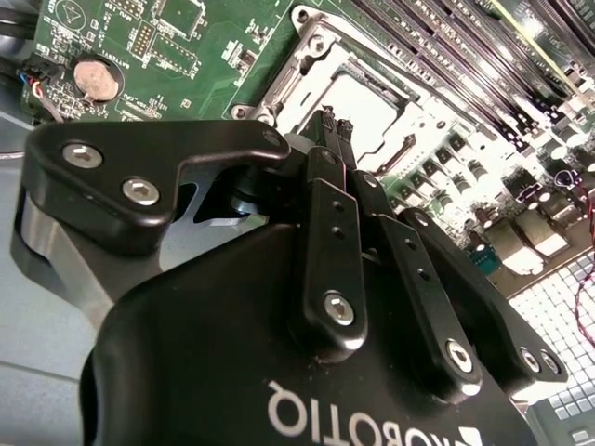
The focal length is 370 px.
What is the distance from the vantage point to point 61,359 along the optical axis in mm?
129

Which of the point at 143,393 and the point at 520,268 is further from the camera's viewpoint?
the point at 520,268

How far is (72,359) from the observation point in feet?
0.429

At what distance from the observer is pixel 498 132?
199 mm

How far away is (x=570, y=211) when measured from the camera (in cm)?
22.4

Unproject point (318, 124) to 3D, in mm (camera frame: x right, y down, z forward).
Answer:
(10, -41, 158)

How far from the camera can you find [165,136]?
96 mm

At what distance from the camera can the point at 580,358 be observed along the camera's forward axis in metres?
0.199

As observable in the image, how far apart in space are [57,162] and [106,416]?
48 millimetres

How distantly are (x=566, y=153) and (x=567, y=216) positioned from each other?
4.0 centimetres

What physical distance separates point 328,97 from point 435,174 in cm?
8.1

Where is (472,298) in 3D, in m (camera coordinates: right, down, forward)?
(0.051, 0.022, 0.106)

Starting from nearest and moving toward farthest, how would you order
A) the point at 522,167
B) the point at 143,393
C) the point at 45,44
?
1. the point at 143,393
2. the point at 45,44
3. the point at 522,167

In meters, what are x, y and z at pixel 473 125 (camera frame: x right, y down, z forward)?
(0.098, -0.053, 0.201)

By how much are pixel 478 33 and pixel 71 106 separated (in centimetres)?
20.2

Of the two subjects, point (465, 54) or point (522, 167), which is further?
point (522, 167)

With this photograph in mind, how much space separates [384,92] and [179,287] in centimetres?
15.4

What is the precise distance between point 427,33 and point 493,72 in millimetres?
41

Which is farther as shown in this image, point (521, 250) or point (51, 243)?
point (521, 250)

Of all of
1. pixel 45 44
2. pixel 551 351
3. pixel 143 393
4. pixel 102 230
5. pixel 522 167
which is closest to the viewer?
pixel 143 393

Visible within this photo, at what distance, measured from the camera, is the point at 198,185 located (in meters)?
0.101

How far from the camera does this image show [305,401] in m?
0.061

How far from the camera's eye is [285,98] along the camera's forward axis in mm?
181
